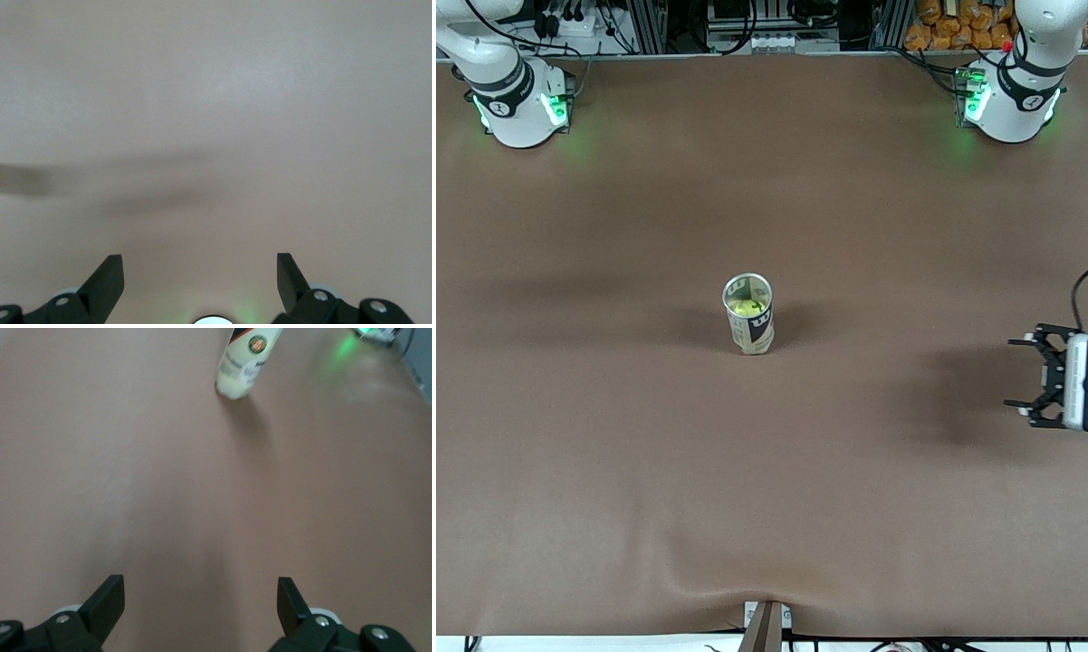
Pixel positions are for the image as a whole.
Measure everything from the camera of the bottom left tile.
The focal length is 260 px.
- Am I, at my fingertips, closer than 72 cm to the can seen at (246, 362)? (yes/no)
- yes
